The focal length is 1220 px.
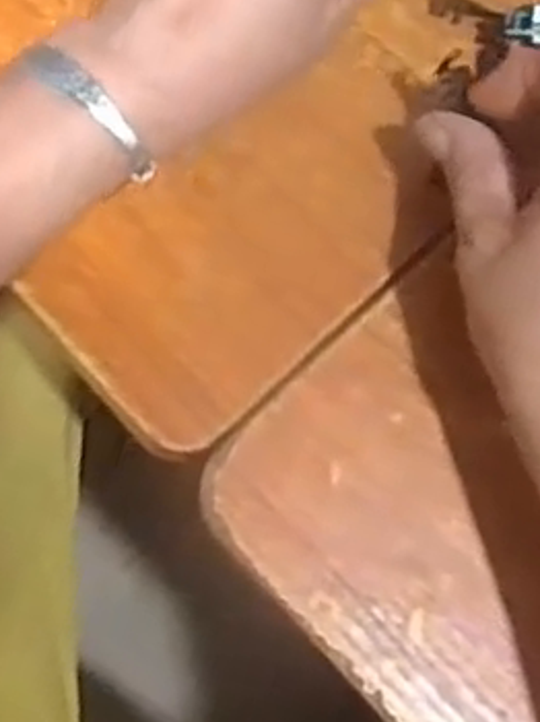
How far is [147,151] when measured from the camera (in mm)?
373

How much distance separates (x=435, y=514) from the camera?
405mm

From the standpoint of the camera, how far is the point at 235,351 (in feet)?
1.365

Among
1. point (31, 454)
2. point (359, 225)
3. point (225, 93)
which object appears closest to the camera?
point (225, 93)

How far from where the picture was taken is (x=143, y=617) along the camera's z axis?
979 mm

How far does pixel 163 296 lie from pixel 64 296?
0.034 metres

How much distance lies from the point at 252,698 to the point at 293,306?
592mm

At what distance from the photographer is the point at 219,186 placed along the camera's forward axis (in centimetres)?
43.1

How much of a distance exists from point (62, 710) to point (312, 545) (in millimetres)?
204

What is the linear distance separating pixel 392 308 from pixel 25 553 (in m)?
0.203

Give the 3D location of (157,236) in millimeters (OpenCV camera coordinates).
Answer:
(-39, -44, 427)

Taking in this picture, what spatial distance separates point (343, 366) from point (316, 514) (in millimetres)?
49

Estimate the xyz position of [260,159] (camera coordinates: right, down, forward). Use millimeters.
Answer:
(-3, -72, 433)

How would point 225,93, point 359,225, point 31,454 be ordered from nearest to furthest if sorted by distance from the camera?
point 225,93
point 359,225
point 31,454

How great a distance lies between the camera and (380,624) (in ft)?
1.307

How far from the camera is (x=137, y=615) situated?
0.981 meters

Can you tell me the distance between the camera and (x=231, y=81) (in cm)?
38.3

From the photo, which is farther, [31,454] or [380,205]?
[31,454]

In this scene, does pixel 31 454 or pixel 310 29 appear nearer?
pixel 310 29

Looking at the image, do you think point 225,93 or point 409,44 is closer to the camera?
point 225,93

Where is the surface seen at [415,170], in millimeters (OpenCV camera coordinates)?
(51, -67, 430)

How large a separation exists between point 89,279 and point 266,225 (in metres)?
0.064

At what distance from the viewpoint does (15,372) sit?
0.523 m
